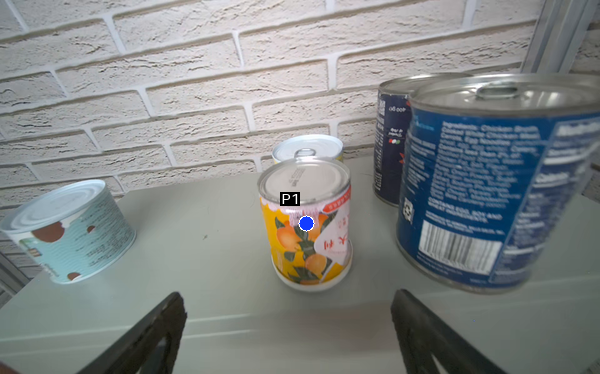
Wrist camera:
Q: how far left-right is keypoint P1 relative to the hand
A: right 1.3cm
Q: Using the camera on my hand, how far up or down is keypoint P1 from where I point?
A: up 0.9cm
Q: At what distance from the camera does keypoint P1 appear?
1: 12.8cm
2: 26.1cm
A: 1
